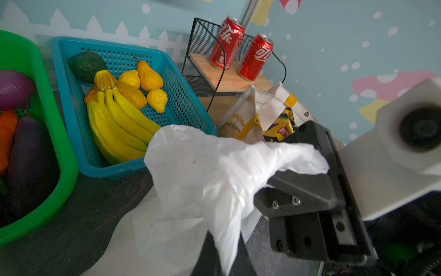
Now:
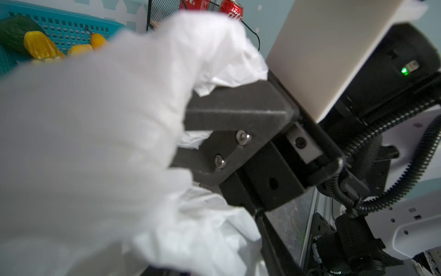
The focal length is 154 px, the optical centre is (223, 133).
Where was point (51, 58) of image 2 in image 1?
[110, 89]
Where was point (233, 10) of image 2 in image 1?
[264, 47]
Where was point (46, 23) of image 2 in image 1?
[105, 53]
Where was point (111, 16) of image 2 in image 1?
[154, 44]
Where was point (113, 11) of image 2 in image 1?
[156, 40]
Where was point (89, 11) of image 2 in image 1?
[138, 41]
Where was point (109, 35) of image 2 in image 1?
[152, 62]
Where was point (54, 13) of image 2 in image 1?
[112, 46]
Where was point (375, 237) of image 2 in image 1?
out of view
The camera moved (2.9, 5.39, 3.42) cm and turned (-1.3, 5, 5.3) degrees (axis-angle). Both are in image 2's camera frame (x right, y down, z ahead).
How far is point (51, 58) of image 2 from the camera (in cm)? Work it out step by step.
Same point in image 1: (110, 89)
Lens distortion: small, but non-square pixels can throw off triangulation
Estimated depth ≈ 28.5 cm
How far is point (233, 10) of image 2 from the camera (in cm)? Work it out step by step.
Same point in image 1: (264, 47)
Lens distortion: small, but non-square pixels can throw off triangulation
Estimated depth ≈ 39.0 cm
